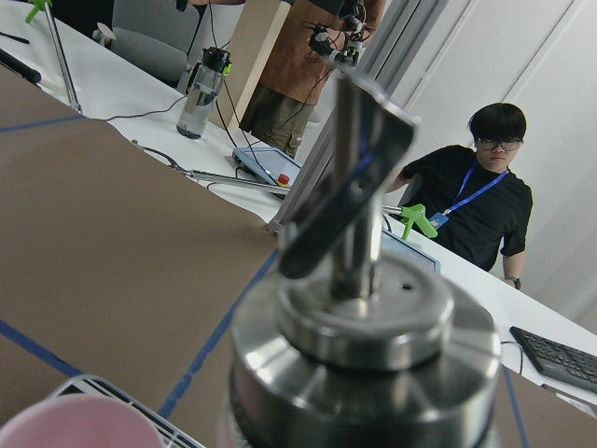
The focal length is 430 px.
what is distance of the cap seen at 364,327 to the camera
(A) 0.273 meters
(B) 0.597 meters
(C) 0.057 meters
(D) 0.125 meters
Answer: D
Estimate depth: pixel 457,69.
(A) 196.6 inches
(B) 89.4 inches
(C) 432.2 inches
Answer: B
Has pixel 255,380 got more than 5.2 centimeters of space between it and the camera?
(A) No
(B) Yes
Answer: B
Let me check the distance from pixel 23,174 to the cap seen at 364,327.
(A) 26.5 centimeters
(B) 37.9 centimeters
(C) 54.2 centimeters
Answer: C
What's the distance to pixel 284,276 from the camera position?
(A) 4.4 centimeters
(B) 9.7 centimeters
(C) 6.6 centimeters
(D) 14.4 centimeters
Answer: D
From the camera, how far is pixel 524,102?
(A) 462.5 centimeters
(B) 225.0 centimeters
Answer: B
